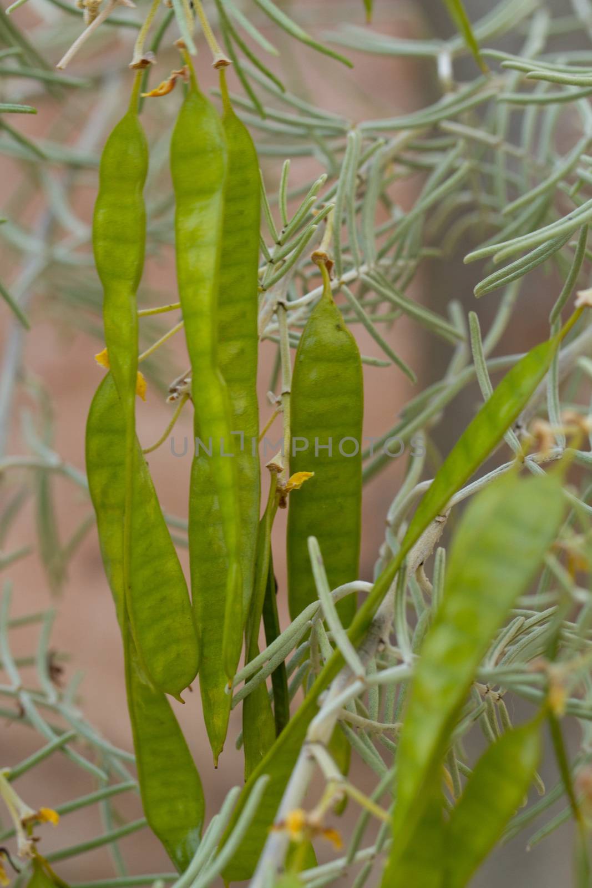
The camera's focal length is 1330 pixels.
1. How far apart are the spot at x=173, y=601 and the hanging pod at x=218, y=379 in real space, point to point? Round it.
2 cm
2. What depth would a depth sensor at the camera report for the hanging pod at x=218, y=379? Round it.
12 cm
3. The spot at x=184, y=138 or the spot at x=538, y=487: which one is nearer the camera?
The spot at x=538, y=487
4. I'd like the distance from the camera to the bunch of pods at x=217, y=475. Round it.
12 cm
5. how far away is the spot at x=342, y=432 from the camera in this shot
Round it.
14 cm
